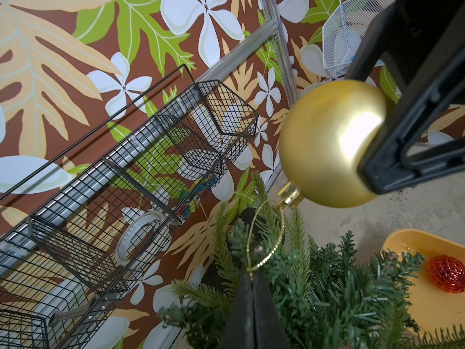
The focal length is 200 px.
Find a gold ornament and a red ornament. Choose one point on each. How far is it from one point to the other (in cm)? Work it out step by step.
Gold ornament: at (333, 122), depth ≈ 7.7 cm
Red ornament: at (447, 272), depth ≈ 32.8 cm
Offset in the image plane ≈ 34.6 cm
Depth offset = 32.8 − 7.7 = 25.1 cm
Total distance = √(offset in the image plane² + depth offset²) = √(34.6² + 25.1²) = 42.7 cm
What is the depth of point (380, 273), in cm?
14.4
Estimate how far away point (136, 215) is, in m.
0.407
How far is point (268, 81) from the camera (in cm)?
65.6
